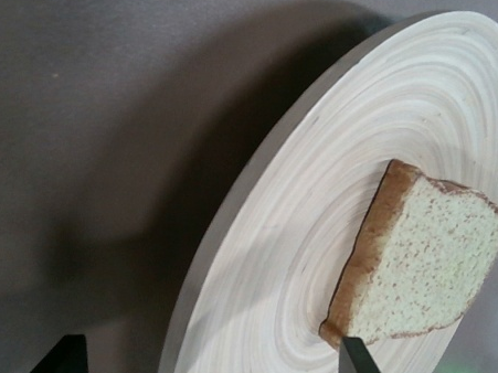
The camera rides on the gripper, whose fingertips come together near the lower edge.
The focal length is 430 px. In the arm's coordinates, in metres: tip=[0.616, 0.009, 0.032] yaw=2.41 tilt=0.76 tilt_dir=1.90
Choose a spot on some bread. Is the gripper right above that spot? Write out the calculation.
Bread: pixel (428, 240)
Spot straight below the gripper: (202, 352)
Error right in the image ~ 0.171 m
Error up in the image ~ -0.012 m (measured parallel to the ground, though from here the point appears above the landing spot)
Image right, in the arm's axes = (cos(yaw), sin(yaw)) = (cos(2.41), sin(2.41)) = (-0.744, 0.668)
Image up, in the arm's axes = (-sin(yaw), cos(yaw)) = (-0.668, -0.744)
Move = error right * image right + error up * image up = 0.171 * (-0.744, 0.668) + (-0.012) * (-0.668, -0.744) = (-0.119, 0.123) m
Target = tip + move = (0.616, 0.009) + (-0.119, 0.123) = (0.497, 0.132) m
Length of the move = sqrt((-0.119)**2 + 0.123**2) = 0.171 m
Lined up (within 0.02 m)? 0.171 >= 0.02, so no
